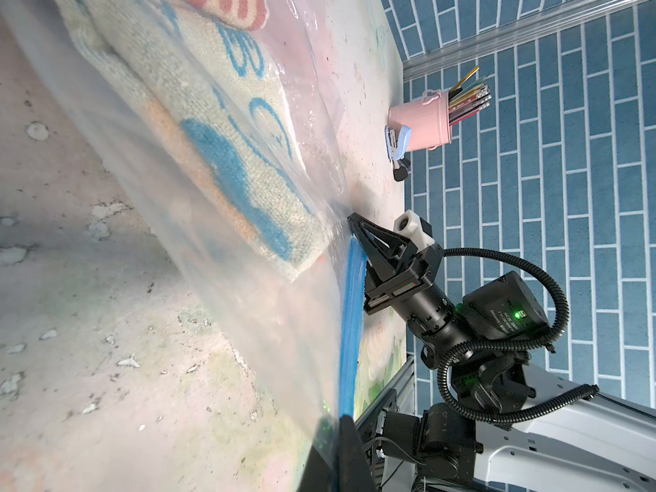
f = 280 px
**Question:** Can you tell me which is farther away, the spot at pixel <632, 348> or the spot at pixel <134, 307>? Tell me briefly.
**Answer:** The spot at pixel <632, 348> is further.

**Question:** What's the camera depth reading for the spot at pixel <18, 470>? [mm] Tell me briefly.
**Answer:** Roughly 103 millimetres.

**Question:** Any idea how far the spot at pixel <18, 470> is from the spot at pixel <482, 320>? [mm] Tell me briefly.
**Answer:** 336 millimetres

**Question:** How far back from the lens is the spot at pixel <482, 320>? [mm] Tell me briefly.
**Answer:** 284 millimetres.

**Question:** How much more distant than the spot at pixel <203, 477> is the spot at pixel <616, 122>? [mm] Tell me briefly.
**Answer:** Approximately 392 millimetres.

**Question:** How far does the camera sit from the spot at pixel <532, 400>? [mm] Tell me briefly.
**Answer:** Looks like 280 millimetres.

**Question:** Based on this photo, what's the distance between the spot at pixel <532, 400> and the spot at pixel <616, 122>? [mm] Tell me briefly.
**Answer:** approx 605 millimetres

